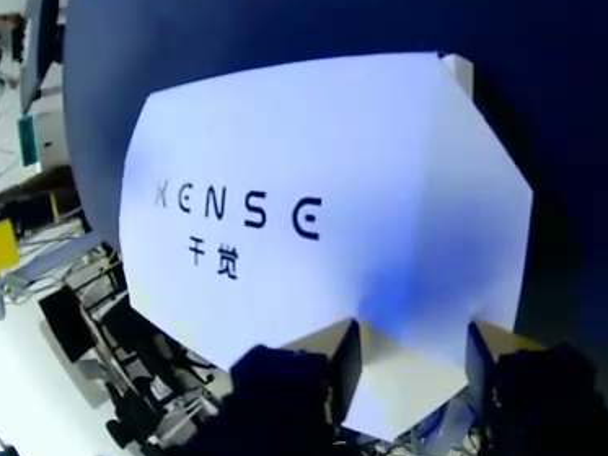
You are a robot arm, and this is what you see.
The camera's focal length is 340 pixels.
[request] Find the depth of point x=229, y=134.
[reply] 16.3 cm
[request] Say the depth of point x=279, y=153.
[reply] 14.3 cm
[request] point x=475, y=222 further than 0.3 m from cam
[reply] Nope
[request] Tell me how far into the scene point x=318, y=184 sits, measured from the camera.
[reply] 13.2 cm
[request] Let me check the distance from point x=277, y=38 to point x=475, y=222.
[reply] 14.9 cm
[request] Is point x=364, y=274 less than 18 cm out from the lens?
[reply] Yep
